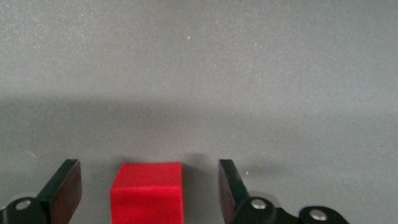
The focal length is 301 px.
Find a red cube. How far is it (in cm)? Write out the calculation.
Position in the image: (147, 207)
Opposite edges: (111, 209), (183, 208)
Size in pixels = √((183 − 111)² + (209 − 208)²) = 72 px
True size ≈ 3.5 cm
Depth = focal length × true size ÷ size in pixels = 301 × 3.5 ÷ 72 = 14.6 cm
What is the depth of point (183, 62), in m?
0.181
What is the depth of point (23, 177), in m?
0.182
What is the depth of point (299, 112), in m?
0.182
